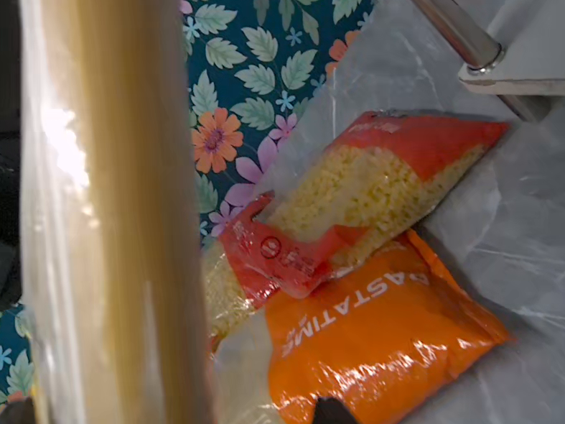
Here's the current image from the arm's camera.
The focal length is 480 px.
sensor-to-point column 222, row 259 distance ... 58.6 cm.
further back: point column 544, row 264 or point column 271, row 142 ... Point column 271, row 142.
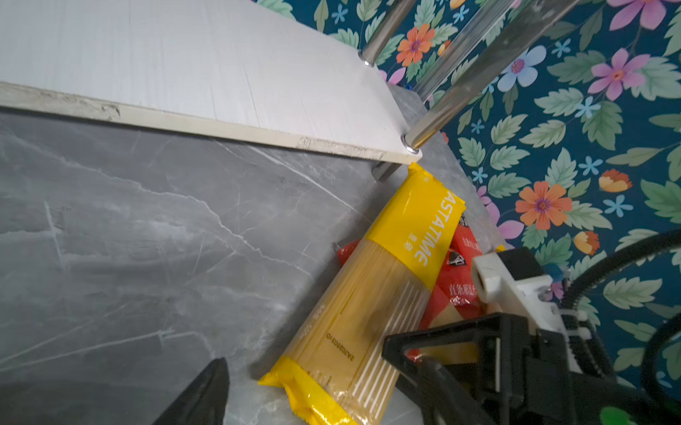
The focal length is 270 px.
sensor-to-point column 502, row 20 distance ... 59.4 cm.
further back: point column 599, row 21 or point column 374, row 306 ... Point column 599, row 21.
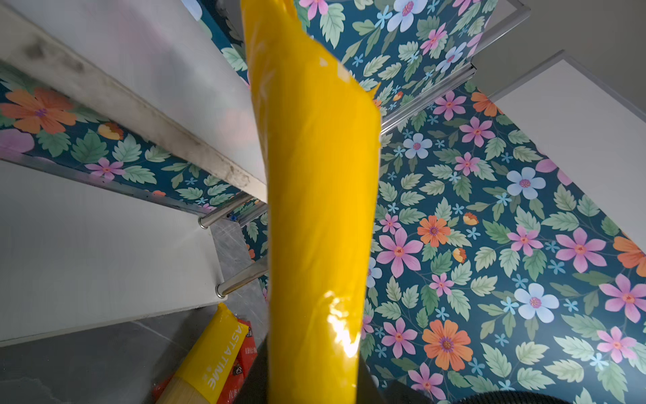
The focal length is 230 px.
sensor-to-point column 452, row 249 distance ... 66.1 cm.
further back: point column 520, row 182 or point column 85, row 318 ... Point column 520, row 182.
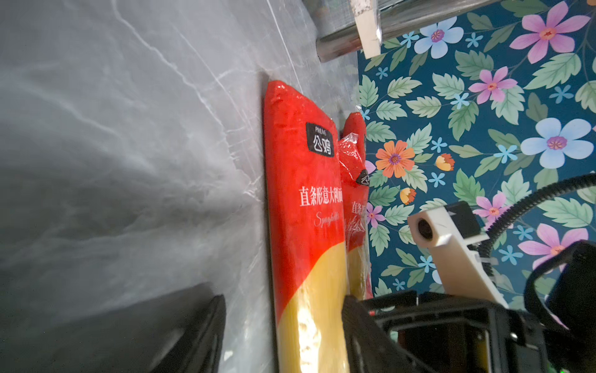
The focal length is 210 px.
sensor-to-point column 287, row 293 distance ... 12.2 cm.
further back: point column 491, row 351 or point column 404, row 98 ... Point column 404, row 98.
